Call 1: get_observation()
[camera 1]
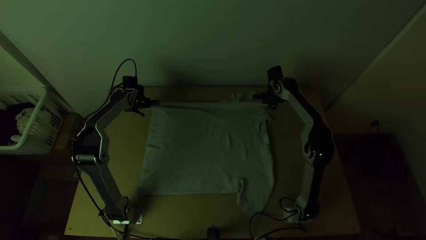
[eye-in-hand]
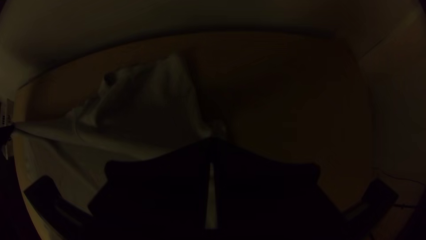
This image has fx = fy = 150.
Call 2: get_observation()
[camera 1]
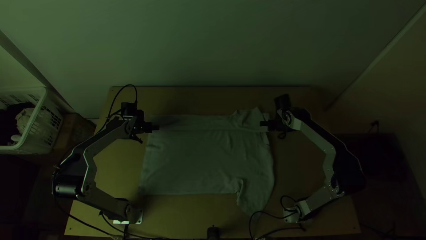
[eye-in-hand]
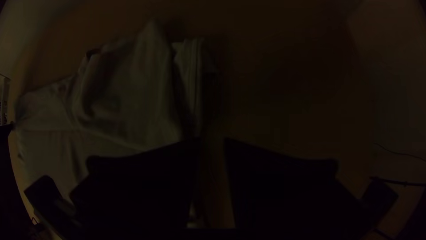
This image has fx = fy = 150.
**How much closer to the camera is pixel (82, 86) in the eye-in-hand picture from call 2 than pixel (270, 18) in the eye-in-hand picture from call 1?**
93 millimetres

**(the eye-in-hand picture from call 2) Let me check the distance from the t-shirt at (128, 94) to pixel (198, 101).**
85 millimetres

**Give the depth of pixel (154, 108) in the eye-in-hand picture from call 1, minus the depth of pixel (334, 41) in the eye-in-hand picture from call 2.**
-25 millimetres

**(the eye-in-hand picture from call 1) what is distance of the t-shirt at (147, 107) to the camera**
163 millimetres

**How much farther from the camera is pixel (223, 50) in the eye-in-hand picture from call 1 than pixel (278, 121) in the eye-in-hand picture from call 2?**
45 millimetres

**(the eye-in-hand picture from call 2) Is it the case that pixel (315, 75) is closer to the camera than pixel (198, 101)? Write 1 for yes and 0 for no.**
0

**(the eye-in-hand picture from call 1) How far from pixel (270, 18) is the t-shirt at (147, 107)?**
253 millimetres

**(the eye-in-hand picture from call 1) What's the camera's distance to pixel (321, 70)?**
205 millimetres

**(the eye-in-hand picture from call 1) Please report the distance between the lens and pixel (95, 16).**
171 millimetres

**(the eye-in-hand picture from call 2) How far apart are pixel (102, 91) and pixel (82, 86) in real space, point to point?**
34 millimetres

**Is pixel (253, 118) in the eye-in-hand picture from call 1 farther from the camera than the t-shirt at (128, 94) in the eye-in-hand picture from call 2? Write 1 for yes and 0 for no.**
1

